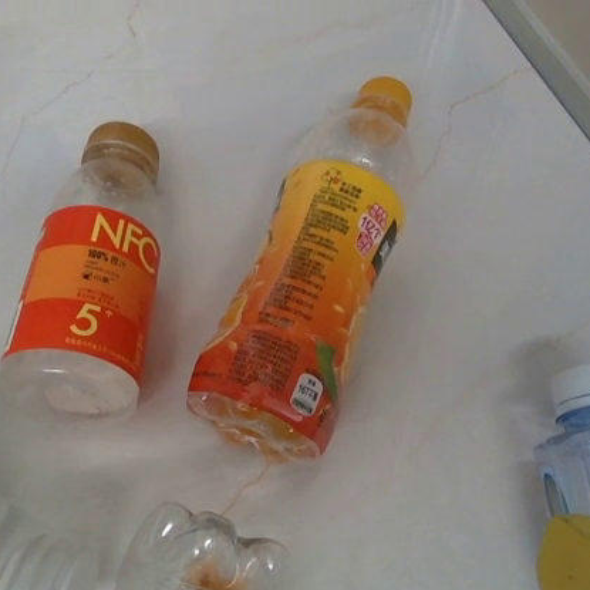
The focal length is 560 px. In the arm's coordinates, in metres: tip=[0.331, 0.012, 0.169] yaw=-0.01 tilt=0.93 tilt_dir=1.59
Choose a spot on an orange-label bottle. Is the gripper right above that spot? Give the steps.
Orange-label bottle: at (86, 302)
Where the gripper would land: (273, 583)
Gap right in the image ~ -0.075 m
Gap up in the image ~ 0.104 m
Image right, in the arm's axes = (cos(yaw), sin(yaw)) = (cos(-0.01), sin(-0.01)) = (1.000, -0.010)
Image up, in the arm's axes = (-sin(yaw), cos(yaw)) = (0.010, 1.000)
Move = gap right * image right + gap up * image up = -0.075 * (1.000, -0.010) + 0.104 * (0.010, 1.000) = (-0.074, 0.105) m
Goal = tip + move = (0.331, 0.012) + (-0.074, 0.105) = (0.257, 0.117) m
Distance to move = sqrt((-0.074)**2 + 0.105**2) = 0.128 m
Lined up (within 0.02 m)? 0.128 >= 0.02, so no
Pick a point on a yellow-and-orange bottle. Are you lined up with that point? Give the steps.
Yellow-and-orange bottle: at (273, 368)
Where the gripper would land: (273, 583)
Gap right in the image ~ 0.001 m
Gap up in the image ~ 0.073 m
Image right, in the arm's axes = (cos(yaw), sin(yaw)) = (cos(-0.01), sin(-0.01)) = (1.000, -0.010)
Image up, in the arm's axes = (-sin(yaw), cos(yaw)) = (0.010, 1.000)
Move = gap right * image right + gap up * image up = 0.001 * (1.000, -0.010) + 0.073 * (0.010, 1.000) = (0.002, 0.073) m
Goal = tip + move = (0.331, 0.012) + (0.002, 0.073) = (0.333, 0.085) m
Distance to move = sqrt(0.002**2 + 0.073**2) = 0.073 m
Lined up (within 0.02 m)? 0.073 >= 0.02, so no
